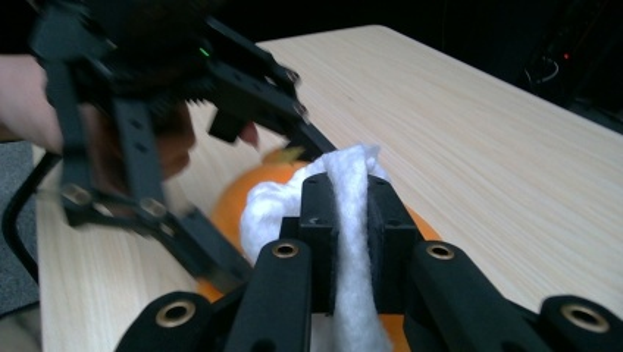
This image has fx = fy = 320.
depth separation the spot at pixel (x=193, y=232) to the spot at pixel (x=445, y=148) (inches) = 10
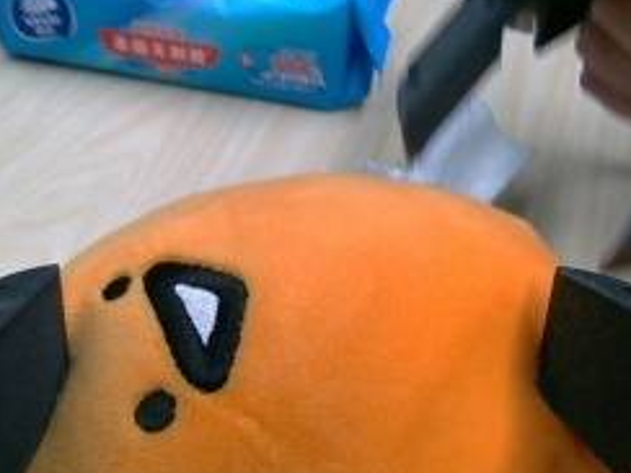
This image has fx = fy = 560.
depth separation the toy seen at (x=327, y=373) to the small white packet seen at (x=466, y=156) (inches) = 6
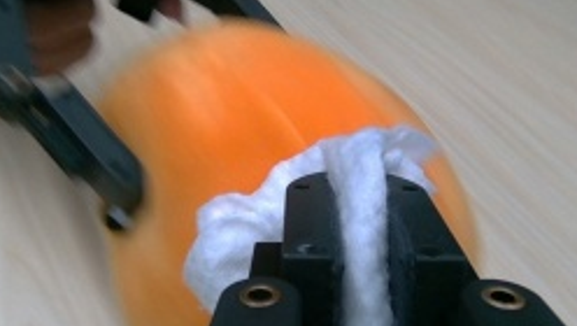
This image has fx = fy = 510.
depth separation the spot at pixel (x=271, y=43) to the spot at pixel (x=364, y=50) (inches) = 9
